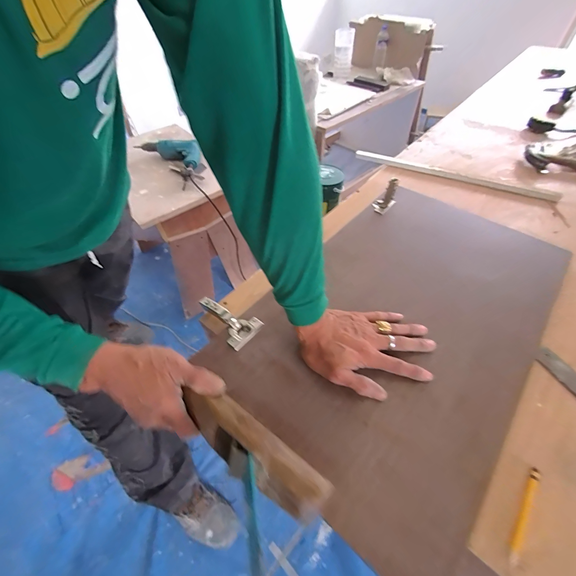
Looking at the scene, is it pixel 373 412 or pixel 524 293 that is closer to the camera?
pixel 373 412

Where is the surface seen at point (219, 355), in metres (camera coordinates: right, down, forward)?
(-0.106, 0.104, 0.447)

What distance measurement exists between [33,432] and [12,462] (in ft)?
0.312

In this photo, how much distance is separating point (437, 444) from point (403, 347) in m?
0.127

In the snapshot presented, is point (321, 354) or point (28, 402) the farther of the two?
point (28, 402)

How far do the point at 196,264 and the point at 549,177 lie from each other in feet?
3.657

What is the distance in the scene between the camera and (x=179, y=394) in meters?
0.364

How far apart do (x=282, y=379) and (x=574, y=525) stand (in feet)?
1.218

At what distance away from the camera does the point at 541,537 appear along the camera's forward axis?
32.4 cm

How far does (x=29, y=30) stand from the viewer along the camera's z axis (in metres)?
0.171

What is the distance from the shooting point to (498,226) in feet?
2.068

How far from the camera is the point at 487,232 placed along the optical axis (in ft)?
2.107

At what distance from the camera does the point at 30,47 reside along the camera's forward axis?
0.177 metres

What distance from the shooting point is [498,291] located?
2.051 feet

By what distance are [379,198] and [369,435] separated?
1.679ft

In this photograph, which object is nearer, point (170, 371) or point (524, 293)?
point (170, 371)

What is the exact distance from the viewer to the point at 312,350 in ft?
1.335

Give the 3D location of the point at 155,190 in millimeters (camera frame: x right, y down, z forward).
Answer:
(-438, -324, 955)

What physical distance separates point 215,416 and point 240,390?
2.81 inches

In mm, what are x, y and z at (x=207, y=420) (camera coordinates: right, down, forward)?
(-98, 162, 352)

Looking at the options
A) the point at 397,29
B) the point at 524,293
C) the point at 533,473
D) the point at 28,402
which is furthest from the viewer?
the point at 397,29

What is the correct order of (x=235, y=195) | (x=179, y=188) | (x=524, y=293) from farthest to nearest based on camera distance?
(x=179, y=188) > (x=524, y=293) > (x=235, y=195)

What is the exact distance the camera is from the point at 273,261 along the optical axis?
33.6 cm
